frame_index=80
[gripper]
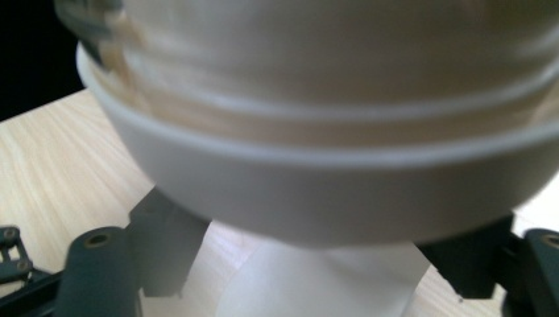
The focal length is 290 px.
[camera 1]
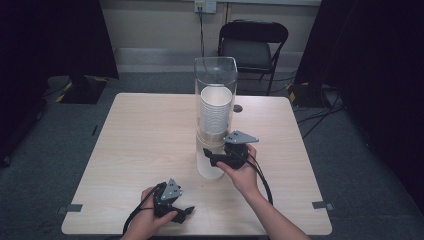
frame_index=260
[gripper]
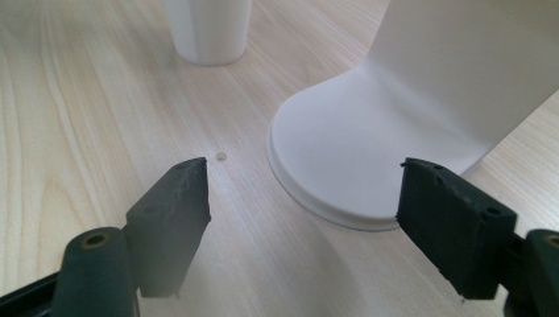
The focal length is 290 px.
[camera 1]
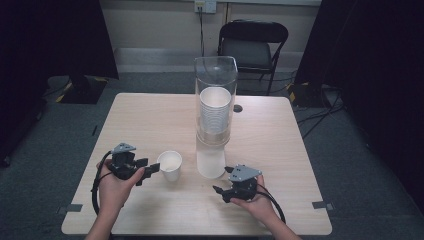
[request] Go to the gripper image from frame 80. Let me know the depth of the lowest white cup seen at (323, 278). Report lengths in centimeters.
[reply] about 19.2 centimeters
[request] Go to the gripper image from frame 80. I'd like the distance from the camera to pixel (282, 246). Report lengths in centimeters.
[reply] about 21.2 centimeters
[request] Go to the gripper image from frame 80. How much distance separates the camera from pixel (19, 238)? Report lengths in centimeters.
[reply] about 19.9 centimeters
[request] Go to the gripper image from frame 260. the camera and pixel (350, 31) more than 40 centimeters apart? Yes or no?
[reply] no
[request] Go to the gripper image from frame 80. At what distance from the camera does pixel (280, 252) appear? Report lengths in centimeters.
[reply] about 20.8 centimeters
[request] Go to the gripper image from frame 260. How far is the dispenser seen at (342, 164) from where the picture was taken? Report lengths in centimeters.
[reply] about 15.3 centimeters
